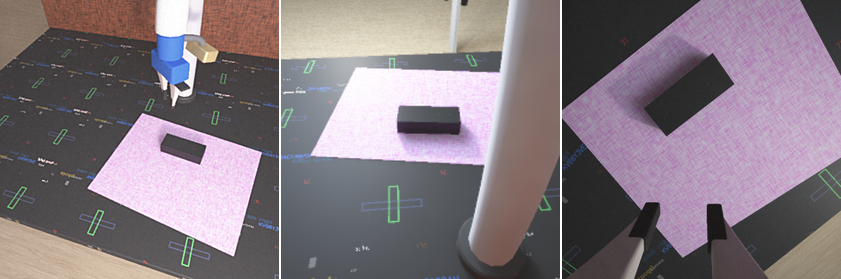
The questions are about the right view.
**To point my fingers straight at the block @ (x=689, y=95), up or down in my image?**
up

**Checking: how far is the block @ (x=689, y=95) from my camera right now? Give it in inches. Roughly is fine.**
12

